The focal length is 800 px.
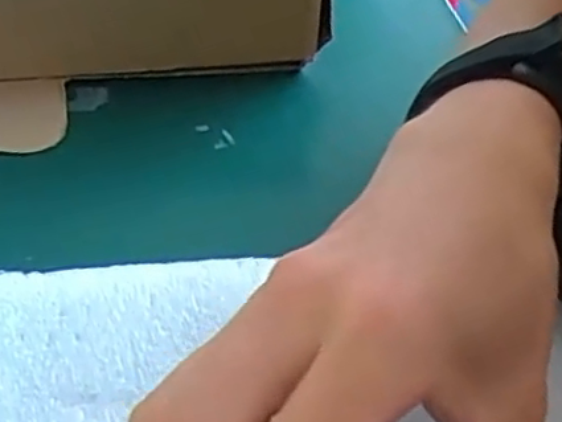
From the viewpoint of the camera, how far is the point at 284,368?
17.0 cm

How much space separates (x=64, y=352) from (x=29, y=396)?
0.059 ft

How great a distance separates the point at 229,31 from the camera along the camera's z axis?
388mm

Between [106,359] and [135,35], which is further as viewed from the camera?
[135,35]

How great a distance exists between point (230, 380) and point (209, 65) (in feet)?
0.811

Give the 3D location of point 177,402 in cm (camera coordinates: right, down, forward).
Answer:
(-2.4, 4.4, 18.3)

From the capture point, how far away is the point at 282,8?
0.384m

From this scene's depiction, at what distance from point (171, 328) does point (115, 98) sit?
15.4 centimetres

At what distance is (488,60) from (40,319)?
0.560ft

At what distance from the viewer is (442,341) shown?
6.52 inches

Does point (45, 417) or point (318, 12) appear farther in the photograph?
point (318, 12)

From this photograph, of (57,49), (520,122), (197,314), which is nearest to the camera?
(520,122)

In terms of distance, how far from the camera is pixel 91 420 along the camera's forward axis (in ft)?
0.782

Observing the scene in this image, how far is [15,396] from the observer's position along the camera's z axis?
0.242m

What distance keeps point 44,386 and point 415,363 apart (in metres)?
0.132

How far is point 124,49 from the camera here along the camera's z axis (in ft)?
1.264

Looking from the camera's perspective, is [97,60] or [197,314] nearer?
[197,314]

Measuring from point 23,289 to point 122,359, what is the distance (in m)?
0.047

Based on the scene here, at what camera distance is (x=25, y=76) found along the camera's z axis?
0.380 meters

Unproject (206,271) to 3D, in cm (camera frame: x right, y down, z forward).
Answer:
(-2.6, 2.1, 28.3)

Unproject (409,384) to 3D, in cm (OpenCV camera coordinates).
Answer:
(2.5, 3.4, 16.1)

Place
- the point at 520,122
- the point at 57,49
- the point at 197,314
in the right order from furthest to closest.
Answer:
the point at 57,49 > the point at 197,314 > the point at 520,122

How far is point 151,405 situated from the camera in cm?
18.7
